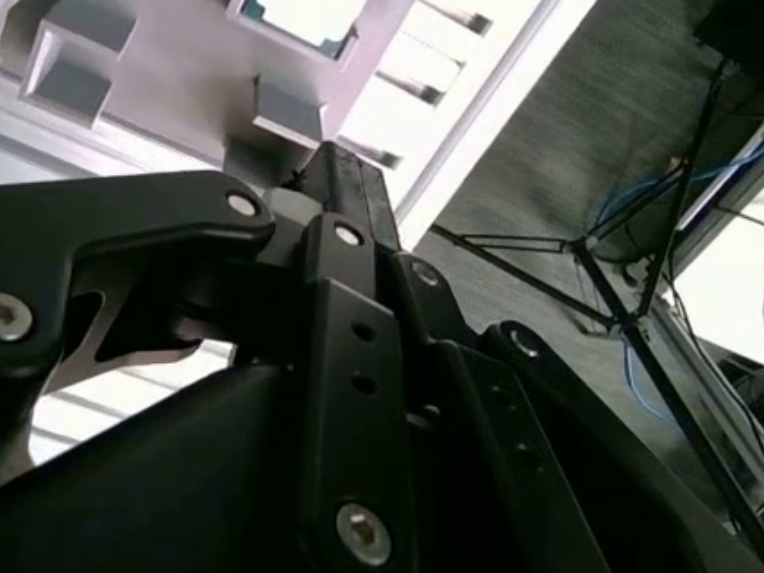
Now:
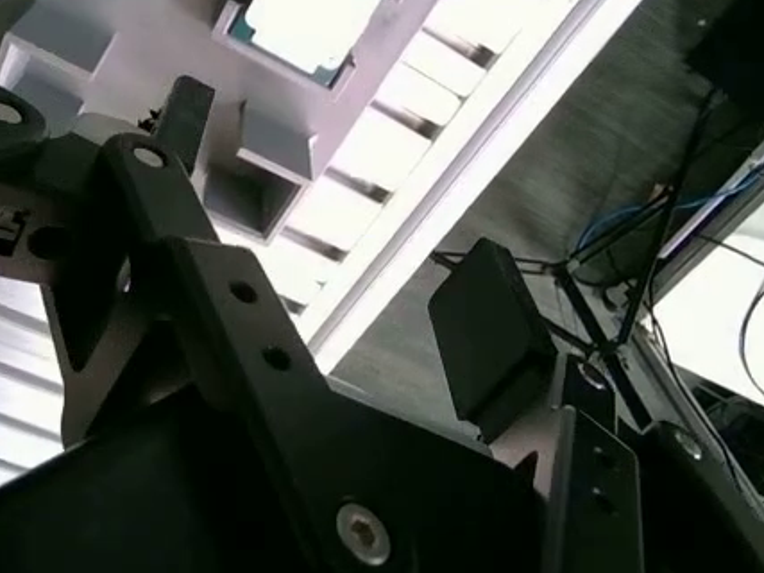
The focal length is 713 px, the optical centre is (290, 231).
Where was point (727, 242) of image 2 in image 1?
[745, 212]
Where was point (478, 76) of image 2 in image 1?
[475, 42]
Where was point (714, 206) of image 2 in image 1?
[729, 176]
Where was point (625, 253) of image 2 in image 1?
[643, 227]
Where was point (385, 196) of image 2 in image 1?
[395, 161]
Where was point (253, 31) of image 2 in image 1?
[263, 9]
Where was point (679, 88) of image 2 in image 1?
[690, 62]
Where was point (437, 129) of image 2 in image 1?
[439, 96]
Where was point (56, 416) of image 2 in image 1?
[95, 386]
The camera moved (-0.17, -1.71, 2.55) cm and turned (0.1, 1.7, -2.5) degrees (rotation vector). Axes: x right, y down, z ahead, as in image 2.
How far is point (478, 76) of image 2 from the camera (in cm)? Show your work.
Match in image 1: (475, 42)
Lens distortion: small
Without the rotation = (475, 42) rotated by (-0.1, -1.7, 2.5) degrees = (460, 52)
Shift in y = 52 − 76 = -24 px
Pixels from centre = 52 − 231 = -179 px
Depth = (focal length × move down − pixels from centre × move ahead) ÷ shift = (713 × (-1.71) − (-179) × 2.55) ÷ (-24) = (-1219.23 − (-456.45)) ÷ (-24) = -762.78 ÷ (-24) = 31.8 cm
